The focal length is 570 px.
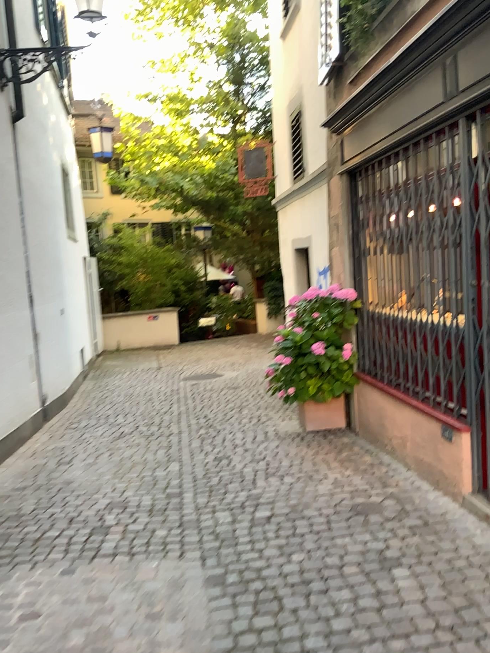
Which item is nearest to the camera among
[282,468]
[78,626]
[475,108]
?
[78,626]

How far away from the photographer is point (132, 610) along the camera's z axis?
2.50 metres

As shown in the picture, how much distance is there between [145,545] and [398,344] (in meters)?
2.17

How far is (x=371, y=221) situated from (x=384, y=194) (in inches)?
14.4

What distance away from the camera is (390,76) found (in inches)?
136

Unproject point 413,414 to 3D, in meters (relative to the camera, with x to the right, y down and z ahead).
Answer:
(1.13, 0.59, 3.84)

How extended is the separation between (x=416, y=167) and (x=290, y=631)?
268cm

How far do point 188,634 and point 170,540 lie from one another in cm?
91

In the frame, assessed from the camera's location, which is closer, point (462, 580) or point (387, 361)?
point (462, 580)

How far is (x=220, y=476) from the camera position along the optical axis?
4231 millimetres

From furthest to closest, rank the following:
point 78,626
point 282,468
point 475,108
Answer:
point 282,468
point 475,108
point 78,626

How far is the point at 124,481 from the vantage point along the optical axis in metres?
4.22

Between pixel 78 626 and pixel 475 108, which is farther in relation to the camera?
pixel 475 108

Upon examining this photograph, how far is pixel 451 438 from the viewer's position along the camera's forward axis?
3.31 m

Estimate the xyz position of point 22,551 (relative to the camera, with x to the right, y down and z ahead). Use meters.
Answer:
(-1.22, 1.23, 3.15)

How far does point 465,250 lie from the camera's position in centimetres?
305

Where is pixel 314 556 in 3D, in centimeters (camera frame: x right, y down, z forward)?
(35, 115, 287)

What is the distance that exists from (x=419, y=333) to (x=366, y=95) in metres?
1.67

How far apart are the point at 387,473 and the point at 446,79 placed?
2.50 meters

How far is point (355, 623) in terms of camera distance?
228 cm

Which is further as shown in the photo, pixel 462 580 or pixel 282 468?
pixel 282 468

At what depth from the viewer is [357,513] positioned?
3.33m

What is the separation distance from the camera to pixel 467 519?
10.2ft
